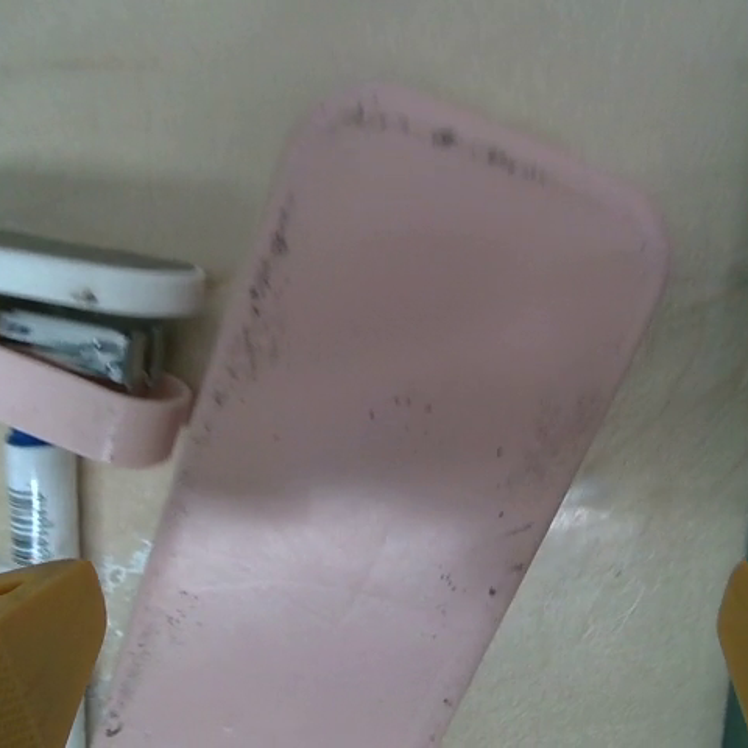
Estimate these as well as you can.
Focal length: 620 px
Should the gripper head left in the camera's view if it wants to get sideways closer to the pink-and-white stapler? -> yes
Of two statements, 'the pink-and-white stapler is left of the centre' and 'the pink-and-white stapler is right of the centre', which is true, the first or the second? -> the first
